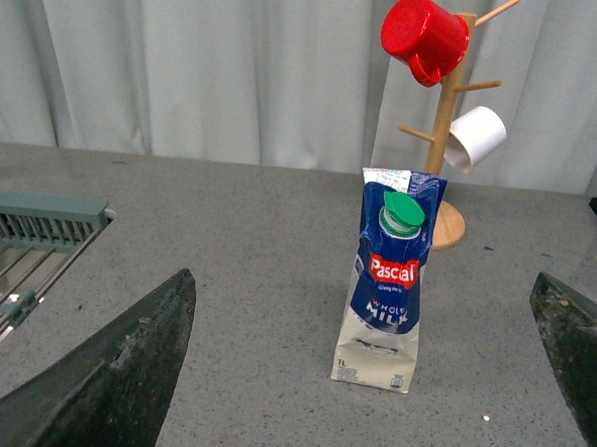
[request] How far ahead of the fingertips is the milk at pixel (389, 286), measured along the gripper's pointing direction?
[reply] Still 13.9 centimeters.
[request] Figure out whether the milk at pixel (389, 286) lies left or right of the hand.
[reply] The answer is right.
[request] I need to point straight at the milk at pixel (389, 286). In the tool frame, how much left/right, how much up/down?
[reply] You'd move 3.7 centimeters to the right and 12.0 centimeters down.
